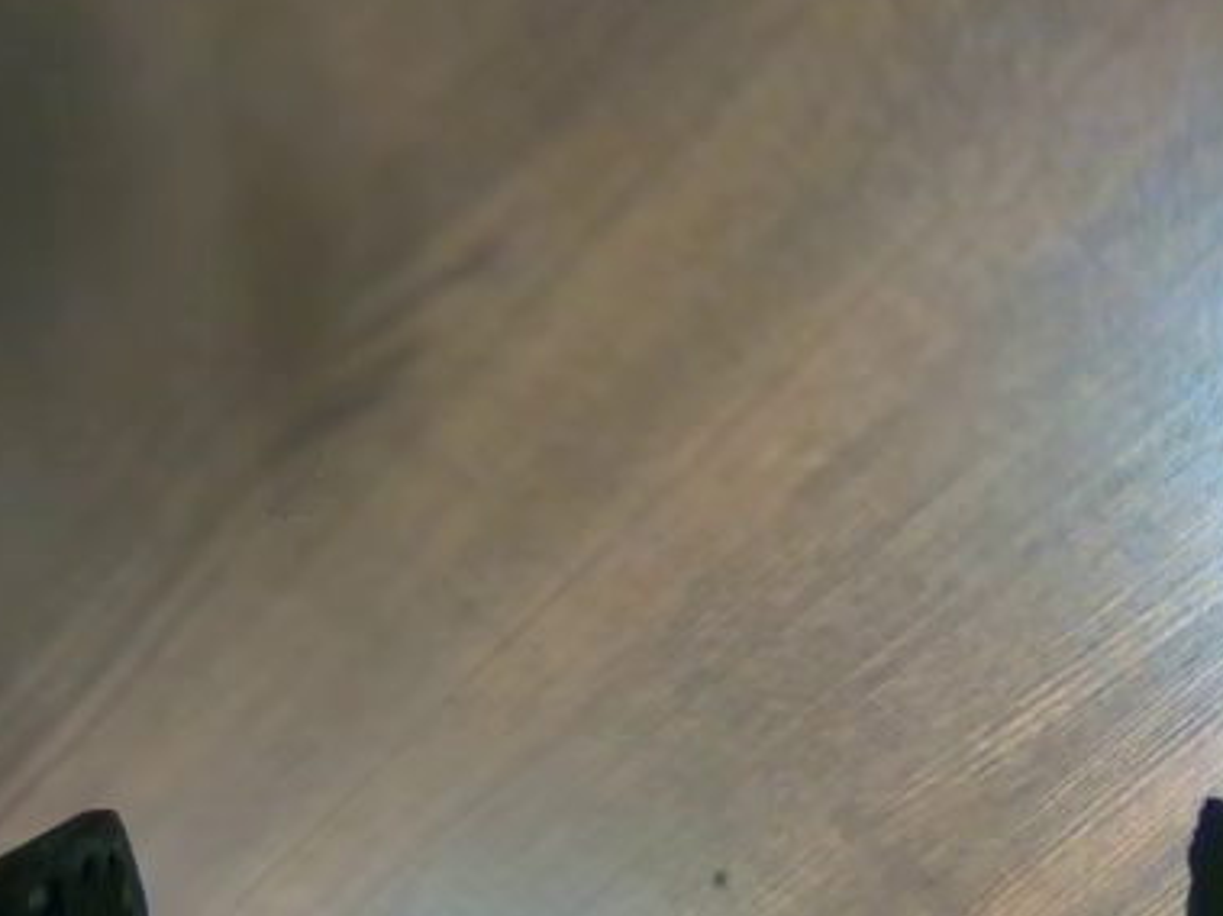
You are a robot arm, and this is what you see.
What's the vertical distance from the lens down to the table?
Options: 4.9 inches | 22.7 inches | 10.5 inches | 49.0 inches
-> 10.5 inches
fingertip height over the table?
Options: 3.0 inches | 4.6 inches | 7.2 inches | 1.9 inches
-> 7.2 inches
